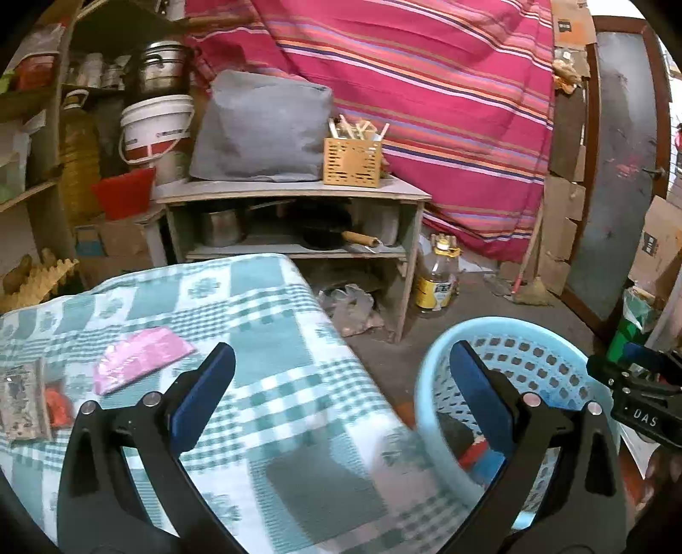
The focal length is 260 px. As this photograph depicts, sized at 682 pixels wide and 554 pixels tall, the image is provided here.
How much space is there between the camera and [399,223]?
0.788 metres

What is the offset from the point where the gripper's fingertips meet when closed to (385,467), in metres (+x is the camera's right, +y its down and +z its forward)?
(0.032, 0.103, 0.015)

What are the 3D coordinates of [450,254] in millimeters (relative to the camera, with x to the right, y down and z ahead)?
(430, -67, 974)

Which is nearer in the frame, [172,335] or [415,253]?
[172,335]

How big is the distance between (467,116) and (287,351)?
115.8 centimetres

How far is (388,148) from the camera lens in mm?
936

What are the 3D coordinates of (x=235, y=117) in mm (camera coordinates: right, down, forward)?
(-304, -443, 619)

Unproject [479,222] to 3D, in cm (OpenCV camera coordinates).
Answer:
(68.3, -24.3, 116.0)

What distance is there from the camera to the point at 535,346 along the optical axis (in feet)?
0.853

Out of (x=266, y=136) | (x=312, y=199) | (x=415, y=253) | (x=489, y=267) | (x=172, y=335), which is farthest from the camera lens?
(x=489, y=267)

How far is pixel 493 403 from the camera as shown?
0.222ft

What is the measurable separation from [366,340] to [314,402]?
777 mm

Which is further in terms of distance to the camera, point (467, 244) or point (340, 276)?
point (467, 244)

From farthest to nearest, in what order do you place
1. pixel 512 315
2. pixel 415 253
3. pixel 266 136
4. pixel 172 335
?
pixel 512 315, pixel 415 253, pixel 266 136, pixel 172 335

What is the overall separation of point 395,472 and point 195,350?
0.737ft

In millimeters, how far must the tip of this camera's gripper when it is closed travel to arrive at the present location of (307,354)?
130

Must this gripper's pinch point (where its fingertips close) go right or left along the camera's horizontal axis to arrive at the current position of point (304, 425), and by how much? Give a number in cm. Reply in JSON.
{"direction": "left", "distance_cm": 2.8}

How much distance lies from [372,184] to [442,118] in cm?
56.0

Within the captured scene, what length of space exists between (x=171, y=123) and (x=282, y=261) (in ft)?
2.401

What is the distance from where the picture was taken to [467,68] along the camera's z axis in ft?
2.672

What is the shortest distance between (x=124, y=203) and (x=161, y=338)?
1.984 ft

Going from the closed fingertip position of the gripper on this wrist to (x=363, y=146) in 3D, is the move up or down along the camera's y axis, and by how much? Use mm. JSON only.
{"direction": "up", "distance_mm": 363}

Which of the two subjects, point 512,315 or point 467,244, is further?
point 467,244

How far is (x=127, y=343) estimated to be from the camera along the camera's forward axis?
0.687ft

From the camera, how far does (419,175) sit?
3.303 feet

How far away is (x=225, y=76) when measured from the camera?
60.2 cm

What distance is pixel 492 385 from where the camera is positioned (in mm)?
72
